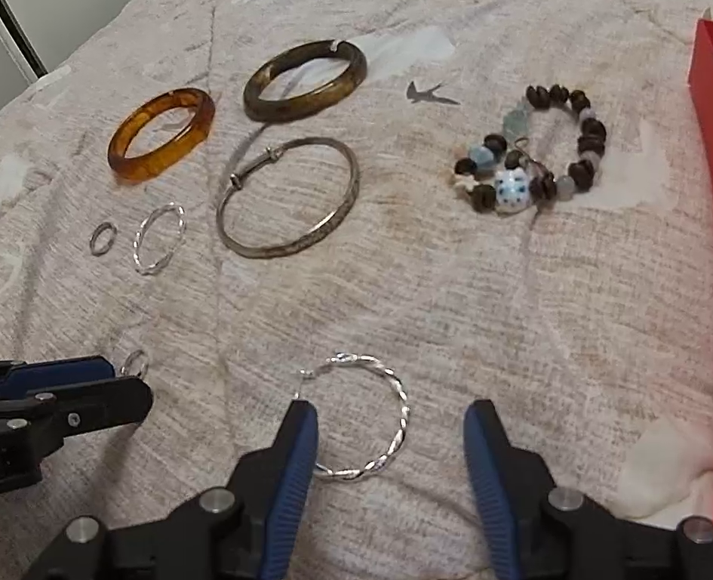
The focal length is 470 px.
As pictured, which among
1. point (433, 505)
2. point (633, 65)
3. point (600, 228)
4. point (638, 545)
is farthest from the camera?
point (633, 65)

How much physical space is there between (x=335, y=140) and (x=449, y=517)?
169 mm

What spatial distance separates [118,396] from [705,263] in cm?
21.8

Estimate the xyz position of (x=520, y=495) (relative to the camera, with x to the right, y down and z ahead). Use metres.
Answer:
(0.031, 0.039, 0.078)

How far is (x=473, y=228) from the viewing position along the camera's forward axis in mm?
159

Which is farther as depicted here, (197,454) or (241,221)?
(241,221)

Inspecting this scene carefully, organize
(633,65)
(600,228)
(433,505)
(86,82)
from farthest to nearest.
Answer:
(86,82) > (633,65) > (600,228) > (433,505)

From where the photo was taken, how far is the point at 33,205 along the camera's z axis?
28.7cm

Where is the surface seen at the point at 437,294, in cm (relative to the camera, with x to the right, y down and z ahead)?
(2.6, 0.1, 14.8)

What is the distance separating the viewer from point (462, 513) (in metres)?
0.110

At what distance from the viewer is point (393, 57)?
0.788 ft

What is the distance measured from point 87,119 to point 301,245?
0.277 metres

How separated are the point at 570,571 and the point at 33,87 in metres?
0.774

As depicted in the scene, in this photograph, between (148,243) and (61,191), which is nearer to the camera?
(148,243)

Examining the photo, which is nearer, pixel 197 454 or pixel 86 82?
pixel 197 454

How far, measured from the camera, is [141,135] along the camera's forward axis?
0.272 meters

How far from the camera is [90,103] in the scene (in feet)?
1.124

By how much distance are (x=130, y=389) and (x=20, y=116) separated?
501 mm

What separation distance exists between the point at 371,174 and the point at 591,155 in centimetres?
9.0

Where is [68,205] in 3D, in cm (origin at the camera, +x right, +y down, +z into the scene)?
(-19.7, -5.7, 26.8)

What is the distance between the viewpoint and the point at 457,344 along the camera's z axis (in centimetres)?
13.6

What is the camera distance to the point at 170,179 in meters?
0.239

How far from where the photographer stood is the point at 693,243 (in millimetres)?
129
